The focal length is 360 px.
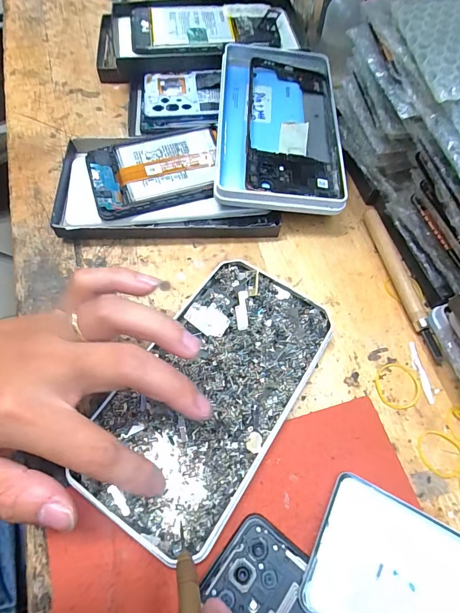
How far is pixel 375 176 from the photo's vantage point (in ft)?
0.926

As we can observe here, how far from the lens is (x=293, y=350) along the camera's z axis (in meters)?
0.239

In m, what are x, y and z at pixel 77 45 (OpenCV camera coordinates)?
(-0.165, -0.281, 0.386)

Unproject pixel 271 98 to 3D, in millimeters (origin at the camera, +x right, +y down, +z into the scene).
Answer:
(36, -184, 315)

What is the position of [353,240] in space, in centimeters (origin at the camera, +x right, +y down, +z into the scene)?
(10.0, -5.4, 29.0)

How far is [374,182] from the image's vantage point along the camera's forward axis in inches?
11.24

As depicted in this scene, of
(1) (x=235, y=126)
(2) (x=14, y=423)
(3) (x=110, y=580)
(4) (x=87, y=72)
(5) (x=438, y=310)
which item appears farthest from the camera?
(4) (x=87, y=72)

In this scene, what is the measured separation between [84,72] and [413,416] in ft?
1.397

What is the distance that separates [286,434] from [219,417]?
0.150 feet

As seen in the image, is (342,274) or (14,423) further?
(342,274)

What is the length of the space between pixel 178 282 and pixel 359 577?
0.207 meters

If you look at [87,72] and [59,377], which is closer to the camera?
[59,377]

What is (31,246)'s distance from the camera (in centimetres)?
27.6

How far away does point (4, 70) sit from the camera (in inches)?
13.66

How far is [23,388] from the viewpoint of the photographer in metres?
0.165

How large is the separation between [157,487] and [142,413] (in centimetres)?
4.4

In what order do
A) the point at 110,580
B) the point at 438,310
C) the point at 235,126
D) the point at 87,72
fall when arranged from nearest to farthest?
the point at 110,580 → the point at 438,310 → the point at 235,126 → the point at 87,72

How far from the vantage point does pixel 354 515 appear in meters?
0.196

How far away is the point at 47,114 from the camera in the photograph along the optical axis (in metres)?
0.335

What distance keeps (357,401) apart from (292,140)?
8.20 inches

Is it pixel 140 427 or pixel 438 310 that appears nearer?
pixel 140 427

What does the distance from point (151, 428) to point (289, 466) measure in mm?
87

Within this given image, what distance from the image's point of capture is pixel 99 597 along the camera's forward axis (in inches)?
7.19
